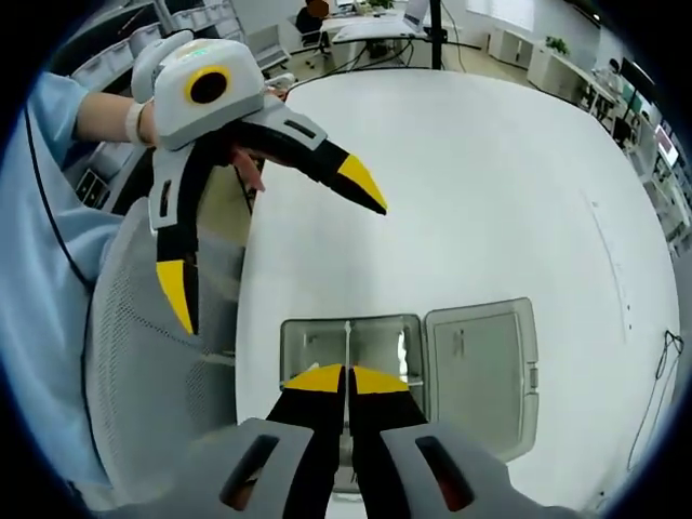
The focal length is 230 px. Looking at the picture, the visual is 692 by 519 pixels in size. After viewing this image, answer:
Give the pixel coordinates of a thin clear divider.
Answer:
(347, 344)

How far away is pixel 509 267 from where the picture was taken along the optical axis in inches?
8.42

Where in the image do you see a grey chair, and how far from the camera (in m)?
(162, 356), 0.186 m

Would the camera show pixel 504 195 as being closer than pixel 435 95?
Yes

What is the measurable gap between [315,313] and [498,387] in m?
0.20

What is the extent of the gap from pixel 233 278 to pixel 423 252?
231 millimetres

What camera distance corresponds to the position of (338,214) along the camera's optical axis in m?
0.27

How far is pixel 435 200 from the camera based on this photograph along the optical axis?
0.856 feet

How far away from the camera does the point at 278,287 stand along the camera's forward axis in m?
0.25

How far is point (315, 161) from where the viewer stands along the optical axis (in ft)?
0.48

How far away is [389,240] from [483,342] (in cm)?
14.5

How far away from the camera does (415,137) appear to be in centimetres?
31.1

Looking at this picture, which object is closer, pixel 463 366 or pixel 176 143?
pixel 176 143

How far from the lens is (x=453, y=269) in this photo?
22.5 centimetres

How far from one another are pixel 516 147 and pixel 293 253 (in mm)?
409

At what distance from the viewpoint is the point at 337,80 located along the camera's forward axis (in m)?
0.44

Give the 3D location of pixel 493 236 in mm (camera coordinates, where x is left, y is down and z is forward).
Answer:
(-174, -34, 231)

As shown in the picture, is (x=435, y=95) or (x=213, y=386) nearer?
(x=213, y=386)

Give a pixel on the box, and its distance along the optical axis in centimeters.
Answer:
(290, 349), 18.2 centimeters

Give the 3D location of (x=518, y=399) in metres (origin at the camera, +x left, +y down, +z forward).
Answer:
(-0.161, 0.126, 0.142)
